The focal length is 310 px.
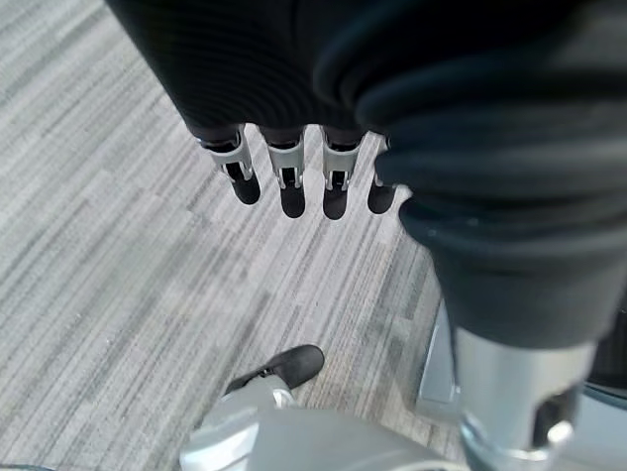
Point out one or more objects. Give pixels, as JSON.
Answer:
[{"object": "grey striped carpet floor", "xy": [115, 274]}]

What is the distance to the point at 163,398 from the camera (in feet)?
1.68

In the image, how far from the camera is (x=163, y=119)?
70.0 cm

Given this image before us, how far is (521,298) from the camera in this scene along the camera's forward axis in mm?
63

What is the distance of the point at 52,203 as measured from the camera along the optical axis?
0.59 metres

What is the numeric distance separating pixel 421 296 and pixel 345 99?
63.9cm

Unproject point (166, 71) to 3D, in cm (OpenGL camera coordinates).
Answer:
(-3.4, 3.8, -7.6)

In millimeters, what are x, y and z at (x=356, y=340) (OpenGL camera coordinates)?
(82, -204, -587)

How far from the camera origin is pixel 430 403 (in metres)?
0.57

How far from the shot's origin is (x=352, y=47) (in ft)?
0.17

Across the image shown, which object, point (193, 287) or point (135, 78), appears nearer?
point (193, 287)

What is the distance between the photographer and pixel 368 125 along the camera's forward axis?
2.68 inches

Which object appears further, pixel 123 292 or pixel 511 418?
pixel 123 292

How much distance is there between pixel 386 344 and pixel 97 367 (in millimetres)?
510

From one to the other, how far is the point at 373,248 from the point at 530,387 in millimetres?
596

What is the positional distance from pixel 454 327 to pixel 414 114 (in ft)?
0.18

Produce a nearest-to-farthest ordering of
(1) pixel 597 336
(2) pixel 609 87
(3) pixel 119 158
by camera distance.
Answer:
(2) pixel 609 87
(1) pixel 597 336
(3) pixel 119 158

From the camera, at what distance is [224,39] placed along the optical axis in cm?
6.5
